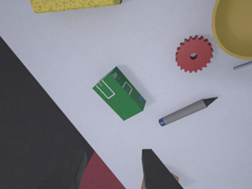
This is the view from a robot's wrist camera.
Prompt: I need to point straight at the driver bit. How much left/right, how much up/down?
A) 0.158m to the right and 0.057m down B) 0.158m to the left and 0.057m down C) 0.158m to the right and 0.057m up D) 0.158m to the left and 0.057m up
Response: C) 0.158m to the right and 0.057m up

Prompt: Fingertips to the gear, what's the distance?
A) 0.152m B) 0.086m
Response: A) 0.152m

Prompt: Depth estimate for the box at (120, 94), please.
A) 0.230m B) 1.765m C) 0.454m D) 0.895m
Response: A) 0.230m

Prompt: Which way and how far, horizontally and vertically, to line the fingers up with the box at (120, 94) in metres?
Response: 0.002m to the right and 0.007m up

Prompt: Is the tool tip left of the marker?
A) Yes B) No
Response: A) Yes

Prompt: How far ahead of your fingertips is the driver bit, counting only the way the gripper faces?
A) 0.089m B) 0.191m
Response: A) 0.089m

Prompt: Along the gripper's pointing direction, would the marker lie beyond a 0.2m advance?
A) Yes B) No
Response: B) No

